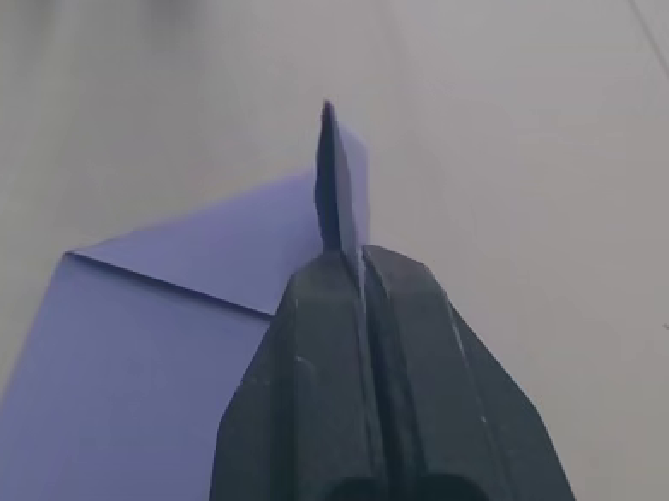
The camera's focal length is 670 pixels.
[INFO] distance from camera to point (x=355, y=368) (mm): 68
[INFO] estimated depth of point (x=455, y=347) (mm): 71
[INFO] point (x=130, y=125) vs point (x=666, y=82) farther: point (x=666, y=82)
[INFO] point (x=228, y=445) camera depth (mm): 64
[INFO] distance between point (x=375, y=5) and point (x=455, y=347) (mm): 200
